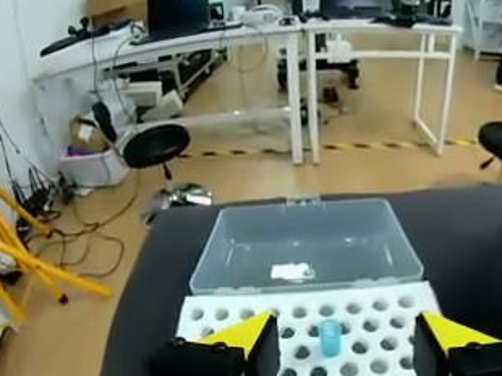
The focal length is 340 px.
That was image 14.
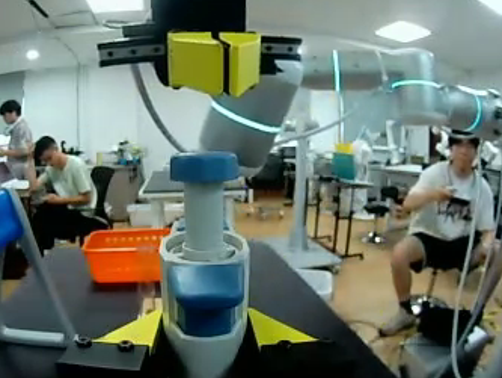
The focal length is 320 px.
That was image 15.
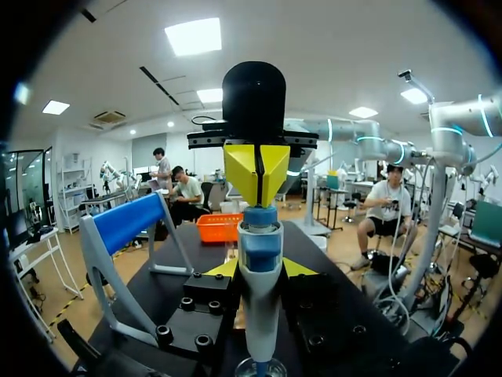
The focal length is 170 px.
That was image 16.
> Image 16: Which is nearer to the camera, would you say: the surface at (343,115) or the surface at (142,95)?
The surface at (142,95).
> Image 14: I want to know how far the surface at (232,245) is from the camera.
I'd say 27 cm.
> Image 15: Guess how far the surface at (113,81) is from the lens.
Somewhere near 490 cm.
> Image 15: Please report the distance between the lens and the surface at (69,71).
Close to 471 cm.
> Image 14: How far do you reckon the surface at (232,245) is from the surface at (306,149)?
Close to 176 cm.
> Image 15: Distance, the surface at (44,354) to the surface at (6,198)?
I'd say 26 cm.
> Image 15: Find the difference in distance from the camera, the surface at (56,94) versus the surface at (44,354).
433 cm farther.
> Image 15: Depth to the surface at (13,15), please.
Around 246 cm.
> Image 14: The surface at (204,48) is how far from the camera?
The surface at (204,48) sits about 150 cm away.
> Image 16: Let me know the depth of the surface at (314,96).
It's about 303 cm away.
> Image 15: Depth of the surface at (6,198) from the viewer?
Approximately 35 cm.
